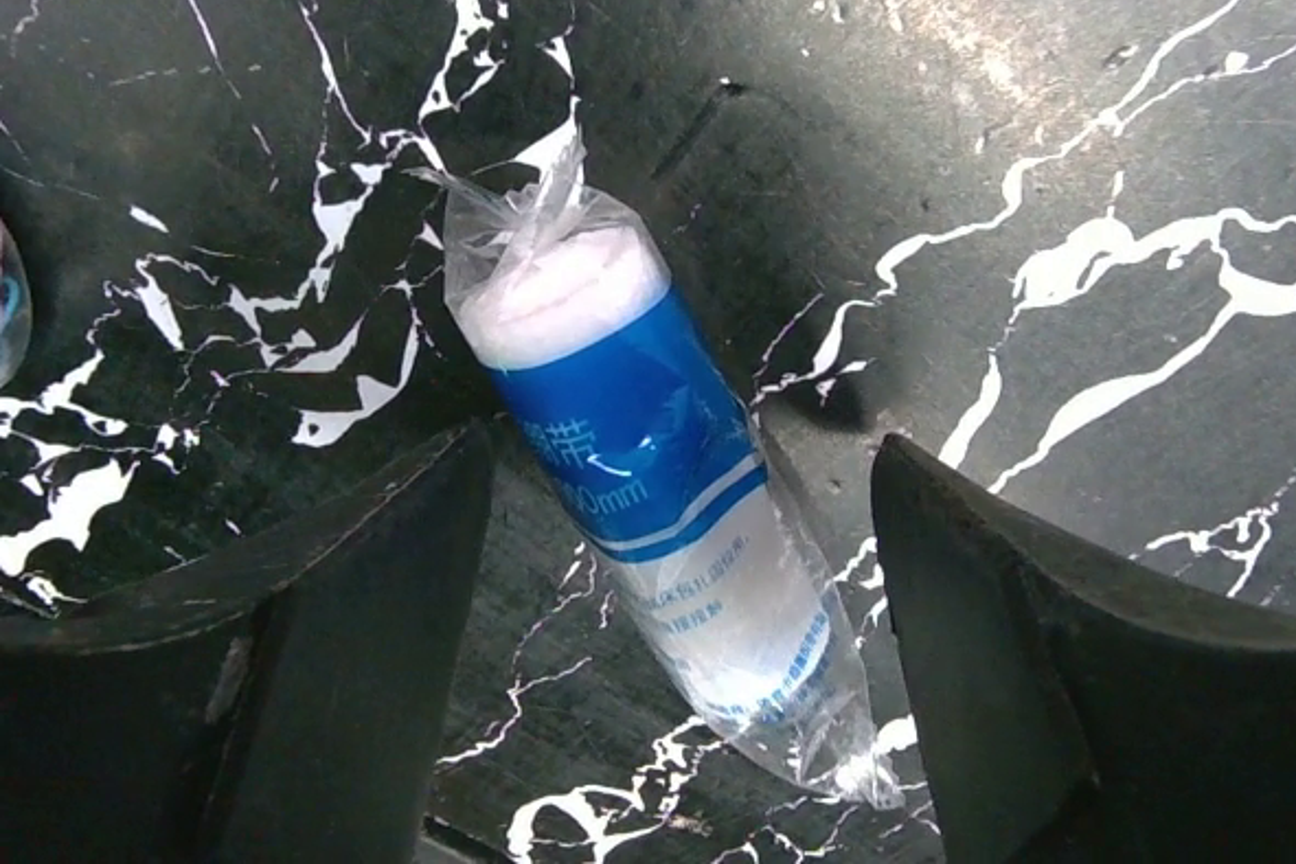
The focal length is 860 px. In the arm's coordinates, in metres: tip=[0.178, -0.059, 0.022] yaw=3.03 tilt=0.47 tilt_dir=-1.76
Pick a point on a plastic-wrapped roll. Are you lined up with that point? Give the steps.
Plastic-wrapped roll: pixel (626, 448)
Spot straight below the gripper: (675, 453)
Offset right in the picture ≈ -0.007 m
Offset up in the picture ≈ 0.017 m
Picture right, in the arm's axes = (cos(yaw), sin(yaw)) = (cos(3.03), sin(3.03)) = (-0.994, 0.111)
Picture up, in the arm's axes = (-sin(yaw), cos(yaw)) = (-0.111, -0.994)
Move = offset right × picture right + offset up × picture up = -0.007 × (-0.994, 0.111) + 0.017 × (-0.111, -0.994) = (0.005, -0.018) m
Target = tip + move = (0.178, -0.059) + (0.005, -0.018) = (0.183, -0.077) m
Distance to move = √(0.005² + (-0.018)²) = 0.019 m
Lined up (within 0.02 m)? 0.019 < 0.02, so yes
